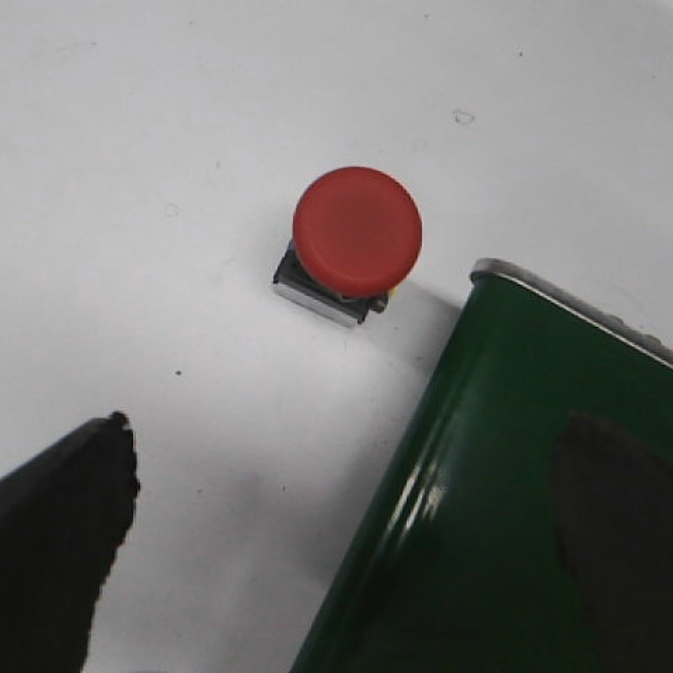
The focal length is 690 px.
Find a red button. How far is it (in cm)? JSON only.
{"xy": [356, 220], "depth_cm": 19.8}
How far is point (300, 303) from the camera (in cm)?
26.1
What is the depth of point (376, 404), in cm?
26.4
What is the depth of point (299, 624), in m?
0.246
